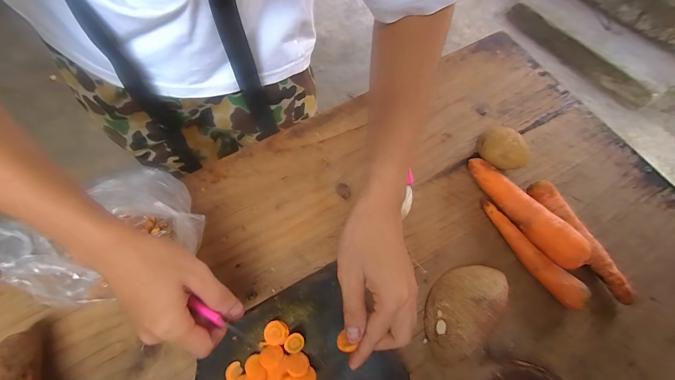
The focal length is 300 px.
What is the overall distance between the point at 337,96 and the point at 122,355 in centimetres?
146.1

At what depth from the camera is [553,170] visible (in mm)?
417

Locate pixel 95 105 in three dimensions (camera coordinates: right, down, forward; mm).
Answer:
(-345, -121, 428)

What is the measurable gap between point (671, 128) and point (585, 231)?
6.103 ft

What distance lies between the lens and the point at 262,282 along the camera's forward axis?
34.6cm

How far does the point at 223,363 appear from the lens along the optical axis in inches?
12.00

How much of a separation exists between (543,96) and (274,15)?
1.381ft

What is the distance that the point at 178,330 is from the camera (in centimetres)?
24.5

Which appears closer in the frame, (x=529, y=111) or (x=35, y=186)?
(x=35, y=186)

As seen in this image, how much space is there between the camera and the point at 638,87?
149.7 cm

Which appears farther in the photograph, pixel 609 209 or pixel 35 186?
pixel 609 209

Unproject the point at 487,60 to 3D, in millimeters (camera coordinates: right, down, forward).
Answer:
(248, -216, 497)

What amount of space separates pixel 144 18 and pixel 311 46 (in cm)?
25.1

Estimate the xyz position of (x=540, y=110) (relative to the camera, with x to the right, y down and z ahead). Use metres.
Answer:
(0.305, -0.119, 0.450)

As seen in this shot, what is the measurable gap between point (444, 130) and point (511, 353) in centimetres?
28.6

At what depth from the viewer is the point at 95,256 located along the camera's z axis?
24.4cm

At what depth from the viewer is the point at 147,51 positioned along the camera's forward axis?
1.173 ft

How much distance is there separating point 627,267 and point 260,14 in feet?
1.87

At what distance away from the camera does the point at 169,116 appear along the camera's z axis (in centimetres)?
44.0

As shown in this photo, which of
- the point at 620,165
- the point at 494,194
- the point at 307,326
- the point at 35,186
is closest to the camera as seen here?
the point at 35,186

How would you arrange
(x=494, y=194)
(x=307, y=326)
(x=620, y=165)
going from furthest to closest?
(x=620, y=165), (x=494, y=194), (x=307, y=326)

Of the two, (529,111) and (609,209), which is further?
(529,111)

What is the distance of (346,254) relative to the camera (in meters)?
0.26
